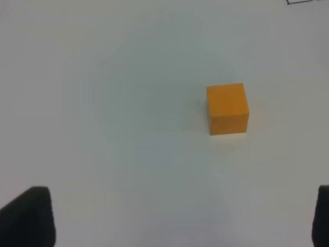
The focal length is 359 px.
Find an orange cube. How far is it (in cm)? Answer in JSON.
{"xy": [227, 108], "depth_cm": 36.2}
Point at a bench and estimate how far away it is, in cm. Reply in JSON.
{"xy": [104, 84], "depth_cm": 43.8}
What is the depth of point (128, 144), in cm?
38.7
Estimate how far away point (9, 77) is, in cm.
45.6
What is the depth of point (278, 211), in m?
0.336
